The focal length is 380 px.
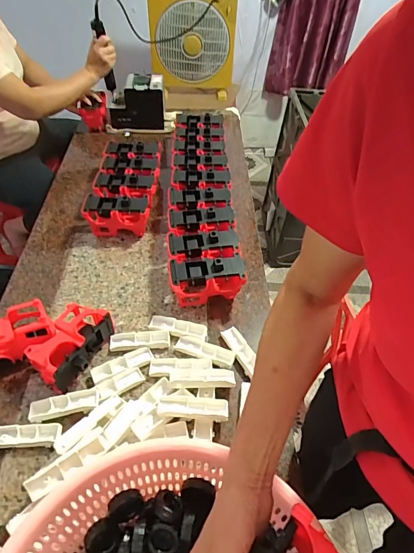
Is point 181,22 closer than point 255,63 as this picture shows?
Yes

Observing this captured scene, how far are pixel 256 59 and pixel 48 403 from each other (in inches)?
82.34

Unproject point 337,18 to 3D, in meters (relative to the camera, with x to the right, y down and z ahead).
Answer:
(0.725, -1.429, 2.089)

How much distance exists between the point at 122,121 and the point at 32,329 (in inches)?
34.57

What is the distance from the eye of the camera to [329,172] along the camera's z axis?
258 mm

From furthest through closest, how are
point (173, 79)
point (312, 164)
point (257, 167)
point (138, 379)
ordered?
point (257, 167) → point (173, 79) → point (138, 379) → point (312, 164)

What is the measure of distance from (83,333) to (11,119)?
84.0 cm

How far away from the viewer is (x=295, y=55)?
2.115m

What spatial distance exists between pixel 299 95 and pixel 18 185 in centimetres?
114.7

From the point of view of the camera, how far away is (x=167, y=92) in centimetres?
181.0

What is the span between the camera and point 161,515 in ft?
1.612

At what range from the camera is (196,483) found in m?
0.508

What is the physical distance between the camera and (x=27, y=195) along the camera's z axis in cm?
131.8

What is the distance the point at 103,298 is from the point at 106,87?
0.784 metres

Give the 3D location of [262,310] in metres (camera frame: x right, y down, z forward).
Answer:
(0.120, 0.074, 0.811)

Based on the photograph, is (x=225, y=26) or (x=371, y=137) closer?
(x=371, y=137)

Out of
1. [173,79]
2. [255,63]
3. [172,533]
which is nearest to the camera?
[172,533]

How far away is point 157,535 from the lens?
488 mm

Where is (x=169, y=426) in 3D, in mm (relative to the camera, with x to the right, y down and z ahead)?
(-62, 245, 618)

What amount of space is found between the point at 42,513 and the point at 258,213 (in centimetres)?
174.9

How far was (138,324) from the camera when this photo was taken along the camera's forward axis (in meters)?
0.777

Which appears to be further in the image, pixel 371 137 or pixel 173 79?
pixel 173 79

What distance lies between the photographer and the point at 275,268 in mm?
1759
